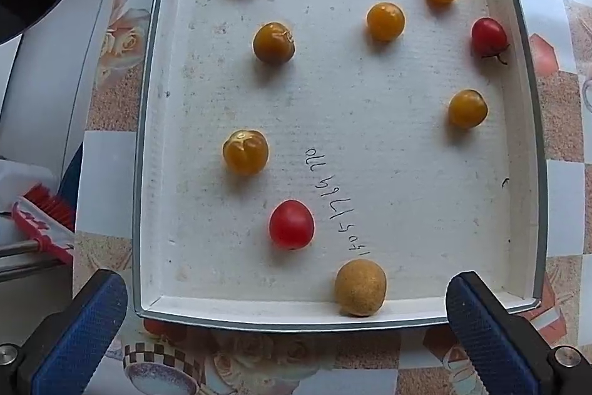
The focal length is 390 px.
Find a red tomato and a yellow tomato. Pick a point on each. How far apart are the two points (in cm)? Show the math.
Red tomato: at (291, 224), depth ≈ 18.3 cm
Yellow tomato: at (245, 152), depth ≈ 18.6 cm
Gap across the image ≈ 4.1 cm
Depth gap = 18.6 − 18.3 = 0.3 cm
Total distance = √(gap across the image² + depth gap²) = √(4.1² + 0.3²) = 4.1 cm
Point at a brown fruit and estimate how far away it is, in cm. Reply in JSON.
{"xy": [361, 287], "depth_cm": 17.1}
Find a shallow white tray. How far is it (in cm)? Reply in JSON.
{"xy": [513, 85], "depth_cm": 19.7}
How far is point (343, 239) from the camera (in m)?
0.199
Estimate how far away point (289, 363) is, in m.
0.190
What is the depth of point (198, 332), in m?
0.195
